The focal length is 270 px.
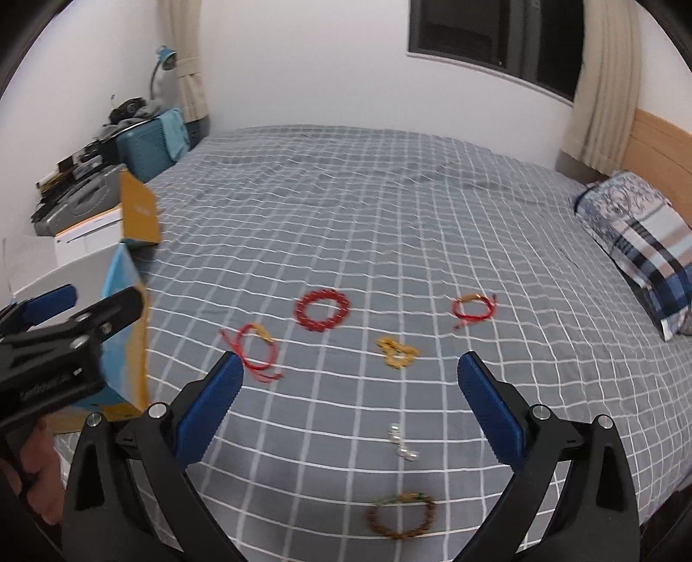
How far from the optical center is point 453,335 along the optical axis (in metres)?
0.345

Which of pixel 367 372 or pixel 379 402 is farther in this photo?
pixel 367 372

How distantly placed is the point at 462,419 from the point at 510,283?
292mm

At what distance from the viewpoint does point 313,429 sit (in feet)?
0.815

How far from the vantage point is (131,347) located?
24.9 cm

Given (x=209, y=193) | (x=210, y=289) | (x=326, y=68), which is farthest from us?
(x=326, y=68)

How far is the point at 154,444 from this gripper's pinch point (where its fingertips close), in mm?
100

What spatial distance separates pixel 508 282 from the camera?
438 millimetres

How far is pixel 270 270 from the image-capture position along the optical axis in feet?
1.399

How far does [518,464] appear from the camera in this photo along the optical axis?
5.2 cm

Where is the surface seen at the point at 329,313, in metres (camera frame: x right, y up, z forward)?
(-0.033, -0.043, 0.368)

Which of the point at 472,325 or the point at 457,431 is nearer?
the point at 457,431

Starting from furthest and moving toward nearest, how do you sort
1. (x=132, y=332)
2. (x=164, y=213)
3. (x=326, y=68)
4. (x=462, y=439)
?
1. (x=326, y=68)
2. (x=164, y=213)
3. (x=132, y=332)
4. (x=462, y=439)

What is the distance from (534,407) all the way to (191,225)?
2.212 feet

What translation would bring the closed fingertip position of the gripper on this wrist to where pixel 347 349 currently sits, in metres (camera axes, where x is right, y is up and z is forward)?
(-0.009, -0.047, 0.195)

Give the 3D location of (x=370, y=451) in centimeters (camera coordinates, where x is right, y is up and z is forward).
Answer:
(1.8, -17.3, 23.2)

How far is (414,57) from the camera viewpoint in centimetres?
76.9

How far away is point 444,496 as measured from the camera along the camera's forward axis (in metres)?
0.191

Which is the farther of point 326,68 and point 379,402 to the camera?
point 326,68

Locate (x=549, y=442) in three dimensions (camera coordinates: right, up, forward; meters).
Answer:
(0.054, -0.044, 0.048)

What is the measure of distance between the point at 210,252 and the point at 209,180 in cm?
45.8

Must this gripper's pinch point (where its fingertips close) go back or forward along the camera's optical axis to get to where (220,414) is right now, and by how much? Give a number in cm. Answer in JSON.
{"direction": "back", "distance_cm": 4.8}

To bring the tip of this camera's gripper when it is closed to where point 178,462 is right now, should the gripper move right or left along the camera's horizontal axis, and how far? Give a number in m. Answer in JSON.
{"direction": "left", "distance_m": 0.050}

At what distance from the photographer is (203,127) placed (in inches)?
41.77

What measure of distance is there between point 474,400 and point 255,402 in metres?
0.253

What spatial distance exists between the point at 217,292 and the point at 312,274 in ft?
0.516

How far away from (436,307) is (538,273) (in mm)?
281
